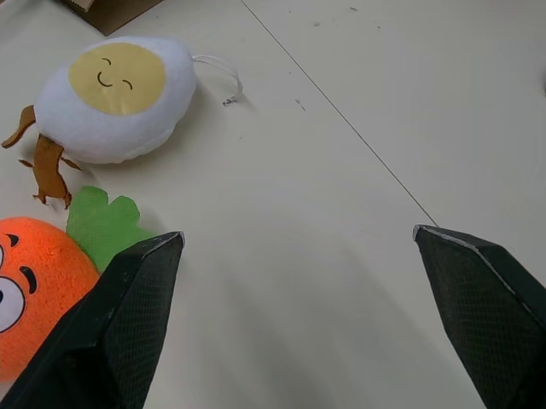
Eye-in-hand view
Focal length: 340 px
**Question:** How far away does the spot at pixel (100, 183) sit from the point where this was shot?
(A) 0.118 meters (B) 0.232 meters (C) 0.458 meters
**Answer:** B

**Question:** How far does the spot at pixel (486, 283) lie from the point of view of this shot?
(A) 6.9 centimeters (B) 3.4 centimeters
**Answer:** A

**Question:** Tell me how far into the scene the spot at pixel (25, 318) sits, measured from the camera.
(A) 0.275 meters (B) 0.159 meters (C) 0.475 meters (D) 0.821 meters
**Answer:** B

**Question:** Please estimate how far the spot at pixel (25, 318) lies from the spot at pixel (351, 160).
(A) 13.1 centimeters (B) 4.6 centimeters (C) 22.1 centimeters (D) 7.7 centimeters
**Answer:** C

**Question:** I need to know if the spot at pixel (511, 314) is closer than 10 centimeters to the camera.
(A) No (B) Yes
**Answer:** B

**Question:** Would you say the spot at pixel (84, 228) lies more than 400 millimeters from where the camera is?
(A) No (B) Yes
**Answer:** A

